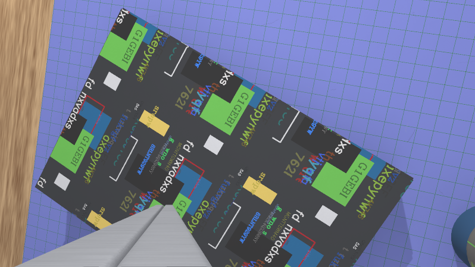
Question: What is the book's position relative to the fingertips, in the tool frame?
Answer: To get to the book: 15 millimetres right, 6 millimetres up and 48 millimetres forward.

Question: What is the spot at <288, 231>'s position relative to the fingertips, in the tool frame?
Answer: To get to the spot at <288, 231>: 60 millimetres right, 34 millimetres down and 33 millimetres forward.

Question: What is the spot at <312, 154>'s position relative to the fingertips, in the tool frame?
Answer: To get to the spot at <312, 154>: 73 millimetres right, 13 millimetres up and 40 millimetres forward.

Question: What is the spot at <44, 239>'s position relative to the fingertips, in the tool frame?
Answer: To get to the spot at <44, 239>: 133 millimetres left, 77 millimetres down and 81 millimetres forward.

